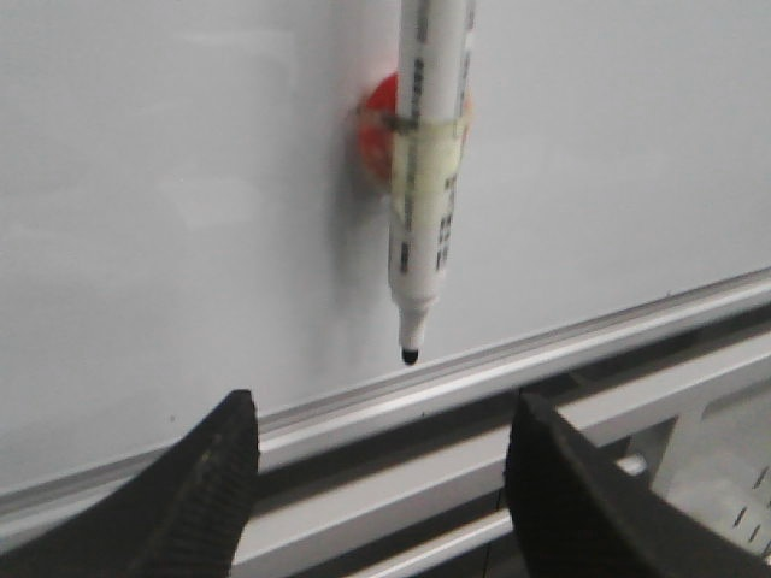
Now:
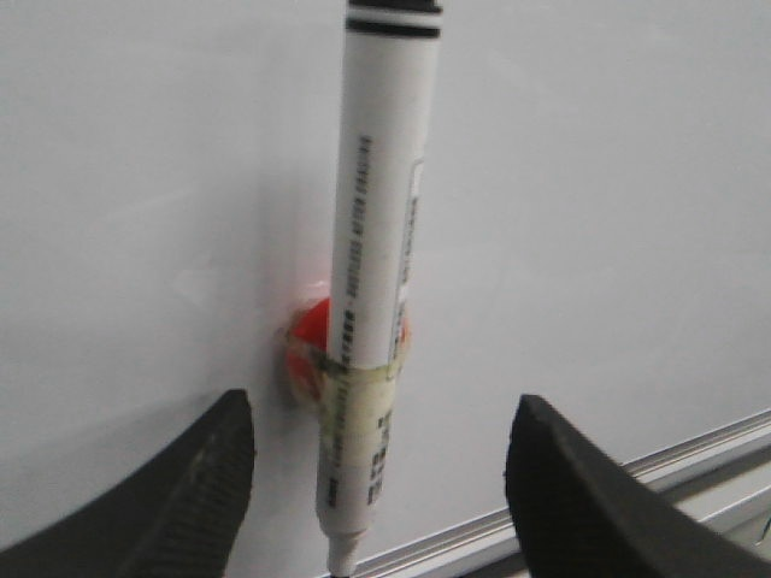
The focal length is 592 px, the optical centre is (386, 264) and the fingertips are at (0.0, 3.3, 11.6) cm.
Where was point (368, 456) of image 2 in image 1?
[436, 217]
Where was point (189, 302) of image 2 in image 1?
[268, 62]
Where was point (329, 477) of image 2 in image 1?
[401, 242]
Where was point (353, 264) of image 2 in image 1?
[422, 5]
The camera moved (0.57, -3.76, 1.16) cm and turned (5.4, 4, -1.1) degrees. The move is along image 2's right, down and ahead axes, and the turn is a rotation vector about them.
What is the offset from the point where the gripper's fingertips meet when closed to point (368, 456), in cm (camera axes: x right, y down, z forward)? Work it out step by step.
In image 1: (436, 217)
Lens distortion: small
Without the rotation = (436, 217) rotated by (-5.4, -4, 1.1) degrees = (395, 274)
Disparity in y = 274 − 456 = -182 px
Pixels from centre = 274 − 264 = 10 px
Depth = (focal length × move down − pixels from centre × move ahead) ÷ disparity = (592 × (-3.76) − 10 × 1.16) ÷ (-182) = (-2225.92 − 11.6) ÷ (-182) = -2237.52 ÷ (-182) = 12.3 cm
Right of the camera = (x − centre x) × depth ÷ focal length = (368 − 386) × 12.3 ÷ 592 = -0.4 cm
Down from the camera = (y − centre y) × depth ÷ focal length = (456 − 264) × 12.3 ÷ 592 = 4.0 cm
Offset = (right, down, depth) − fingertips = (-0.4, 4.0, 12.3) − (0.0, 3.3, 11.6) = (-0.4, 0.7, 0.7) cm
Between the fingers? yes
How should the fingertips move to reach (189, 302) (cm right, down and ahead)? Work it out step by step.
In image 1: (268, 62)
Lens distortion: small
Without the rotation = (268, 62) rotated by (-5.4, -4, 1.1) degrees = (232, 117)
Disparity in y = 117 − 302 = -185 px
Pixels from centre = 117 − 264 = -147 px
Depth = (focal length × move down − pixels from centre × move ahead) ÷ disparity = (592 × (-3.76) − (-147) × 1.16) ÷ (-185) = (-2225.92 − (-170.52)) ÷ (-185) = -2055.4 ÷ (-185) = 11.1 cm
Right of the camera = (x − centre x) × depth ÷ focal length = (189 − 386) × 11.1 ÷ 592 = -3.7 cm
Down from the camera = (y − centre y) × depth ÷ focal length = (302 − 264) × 11.1 ÷ 592 = 0.7 cm
Offset = (right, down, depth) − fingertips = (-3.7, 0.7, 11.1) − (0.0, 3.3, 11.6) = (-3.7, -2.6, -0.5) cm
Between the fingers? no
